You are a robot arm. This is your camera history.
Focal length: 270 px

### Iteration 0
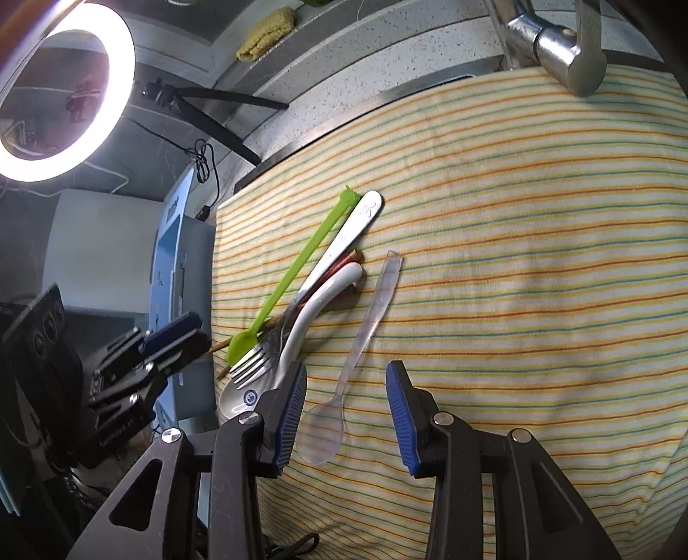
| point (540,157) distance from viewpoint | 0.098 metres |
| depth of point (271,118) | 0.332 metres |

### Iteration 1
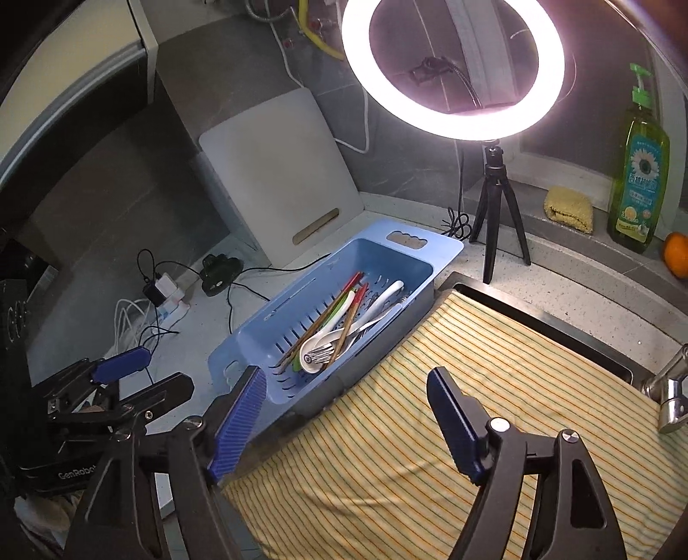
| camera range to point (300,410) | 0.300 metres |
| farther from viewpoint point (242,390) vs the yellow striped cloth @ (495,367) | the yellow striped cloth @ (495,367) |
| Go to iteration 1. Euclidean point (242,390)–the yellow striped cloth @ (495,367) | 0.278 metres |
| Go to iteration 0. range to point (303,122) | 0.282 metres |
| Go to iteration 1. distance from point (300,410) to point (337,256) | 0.252 metres |
